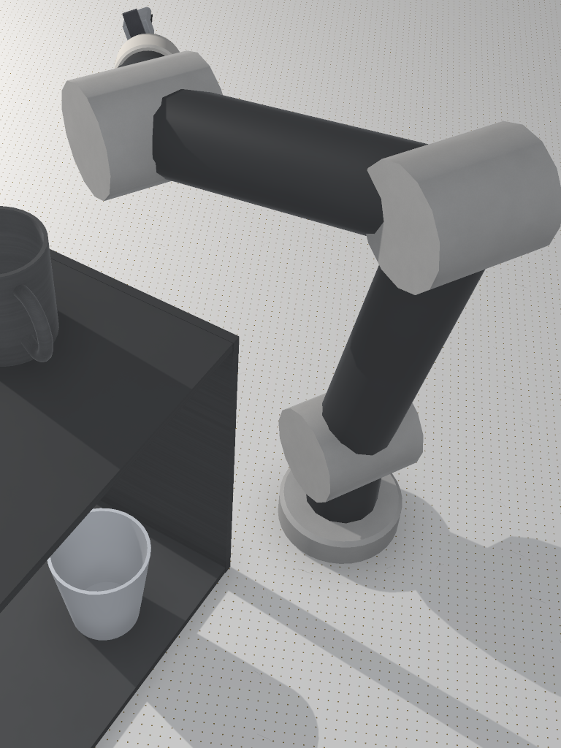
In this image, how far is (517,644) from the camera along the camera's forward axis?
103.0 centimetres

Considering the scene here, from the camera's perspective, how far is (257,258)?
1.369 metres

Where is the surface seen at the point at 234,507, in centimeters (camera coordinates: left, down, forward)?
(4.6, 13.1, 111.7)

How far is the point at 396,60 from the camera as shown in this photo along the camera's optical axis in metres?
1.687

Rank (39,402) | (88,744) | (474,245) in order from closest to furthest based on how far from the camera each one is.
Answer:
(474,245) → (39,402) → (88,744)

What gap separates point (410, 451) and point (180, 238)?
1.643 feet

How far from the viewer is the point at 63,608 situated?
1.021 meters

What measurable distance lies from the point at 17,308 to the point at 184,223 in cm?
64.8

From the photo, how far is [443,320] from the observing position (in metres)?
0.808

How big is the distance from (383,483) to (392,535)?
0.051 metres

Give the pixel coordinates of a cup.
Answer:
(103, 567)

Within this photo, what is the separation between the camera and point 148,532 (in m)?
1.081

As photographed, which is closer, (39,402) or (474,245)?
(474,245)

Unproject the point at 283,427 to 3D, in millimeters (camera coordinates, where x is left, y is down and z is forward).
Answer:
(-3, 49, 1031)

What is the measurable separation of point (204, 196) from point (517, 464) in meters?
0.540

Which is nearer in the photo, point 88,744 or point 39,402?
point 39,402

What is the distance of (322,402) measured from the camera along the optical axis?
1.001 meters

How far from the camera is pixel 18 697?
3.150 feet
